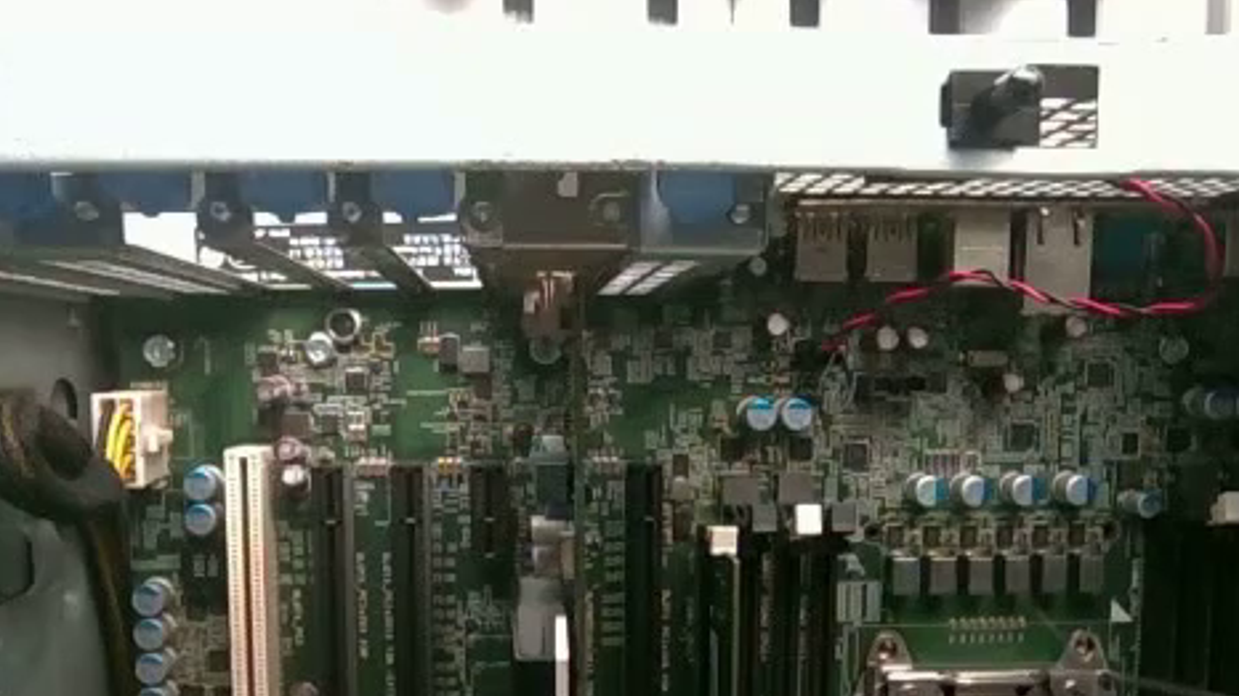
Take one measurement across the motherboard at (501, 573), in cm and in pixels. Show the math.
Real size ≈ 27.5 cm
Opposite edges: (132, 570), (1143, 579)
Apparent size = √((1143 - 132)² + (579 - 570)²) = 1011 px
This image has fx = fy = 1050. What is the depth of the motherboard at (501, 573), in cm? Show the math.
Depth = focal length × real size / apparent size = 1050 × 27.5 / 1011 = 28.6 cm
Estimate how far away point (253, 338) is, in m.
0.272
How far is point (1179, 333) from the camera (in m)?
0.283
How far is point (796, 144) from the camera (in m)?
0.126
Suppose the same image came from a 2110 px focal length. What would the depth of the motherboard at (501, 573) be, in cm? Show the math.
Depth = focal length × real size / apparent size = 2110 × 27.5 / 1011 = 57.4 cm
